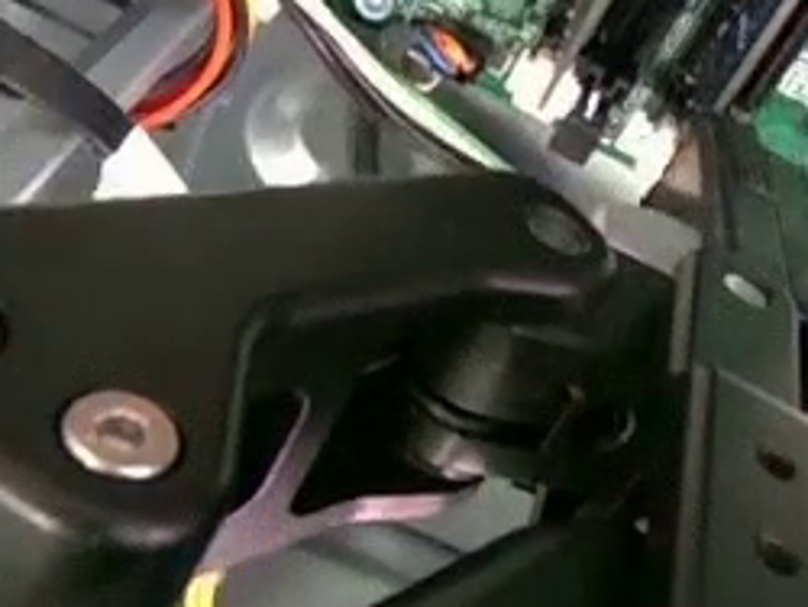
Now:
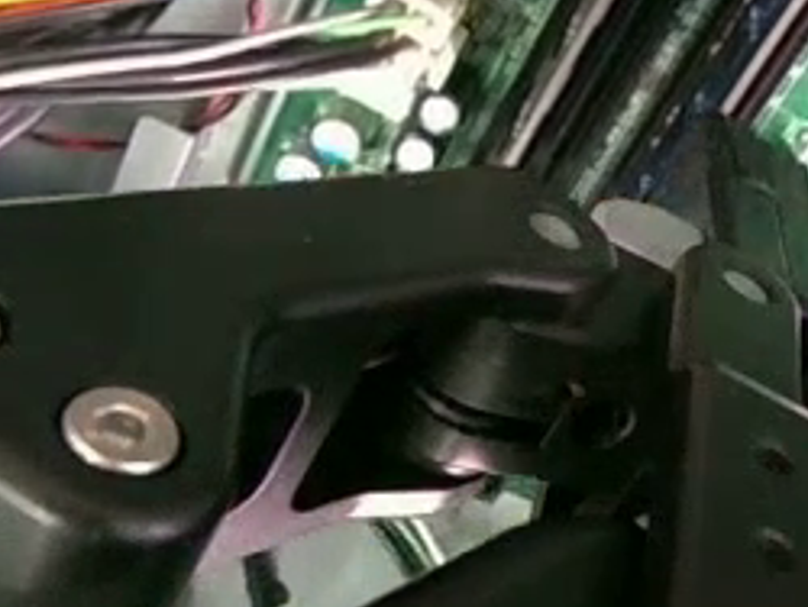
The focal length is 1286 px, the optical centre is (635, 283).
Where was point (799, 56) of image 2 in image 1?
out of view
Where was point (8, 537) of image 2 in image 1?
on the gripper
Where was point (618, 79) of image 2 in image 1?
out of view
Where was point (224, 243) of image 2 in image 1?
on the gripper
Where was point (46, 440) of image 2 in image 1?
on the gripper
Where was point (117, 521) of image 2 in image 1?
on the gripper
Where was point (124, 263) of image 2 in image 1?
on the gripper
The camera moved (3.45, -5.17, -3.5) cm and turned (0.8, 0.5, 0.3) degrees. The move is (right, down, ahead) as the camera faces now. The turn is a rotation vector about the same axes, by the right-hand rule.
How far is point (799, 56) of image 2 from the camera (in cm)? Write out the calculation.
In image 1: out of view, so can't triangulate
Depth by eye ≈ 19.6 cm
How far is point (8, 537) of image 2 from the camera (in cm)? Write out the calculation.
In image 1: it moves with the camera, so can't triangulate
Depth by eye ≈ 6.9 cm
